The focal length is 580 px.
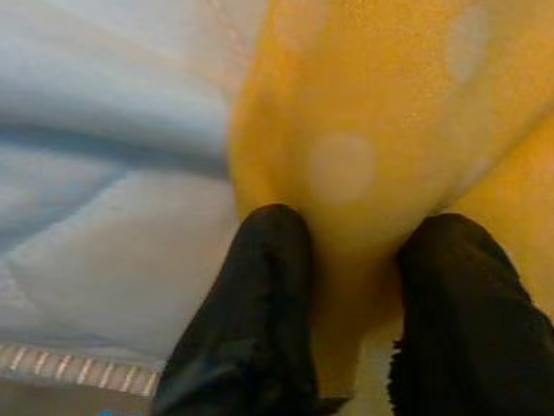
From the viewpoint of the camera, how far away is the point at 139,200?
10.5cm

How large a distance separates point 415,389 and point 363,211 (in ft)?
0.08

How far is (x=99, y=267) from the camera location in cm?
11.2

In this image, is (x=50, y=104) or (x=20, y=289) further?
(x=20, y=289)

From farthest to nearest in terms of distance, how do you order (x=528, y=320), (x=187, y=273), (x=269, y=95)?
(x=187, y=273) > (x=269, y=95) > (x=528, y=320)

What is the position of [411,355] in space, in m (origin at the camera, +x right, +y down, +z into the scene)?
(0.017, 0.019, 0.073)

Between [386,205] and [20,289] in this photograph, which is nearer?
[386,205]

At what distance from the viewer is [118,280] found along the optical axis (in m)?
0.11

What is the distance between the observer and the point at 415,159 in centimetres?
7.9

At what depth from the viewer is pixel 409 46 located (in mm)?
75

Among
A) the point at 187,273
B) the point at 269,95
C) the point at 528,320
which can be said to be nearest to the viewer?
the point at 528,320

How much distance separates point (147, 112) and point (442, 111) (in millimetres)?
44

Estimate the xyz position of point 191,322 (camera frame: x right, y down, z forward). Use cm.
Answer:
(-1.0, 1.4, 7.2)

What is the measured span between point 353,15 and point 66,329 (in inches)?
3.31

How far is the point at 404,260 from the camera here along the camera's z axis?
7.9 cm

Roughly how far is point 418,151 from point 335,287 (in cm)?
2.4

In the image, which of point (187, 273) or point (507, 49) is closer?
point (507, 49)

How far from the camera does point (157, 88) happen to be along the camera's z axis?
8.9cm

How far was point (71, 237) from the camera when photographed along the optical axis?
0.362ft

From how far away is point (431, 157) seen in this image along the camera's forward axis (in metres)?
0.08

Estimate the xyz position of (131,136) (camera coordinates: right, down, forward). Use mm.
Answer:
(-23, -11, 93)

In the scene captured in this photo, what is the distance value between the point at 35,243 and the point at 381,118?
7.1 centimetres

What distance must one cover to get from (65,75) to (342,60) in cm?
4.2
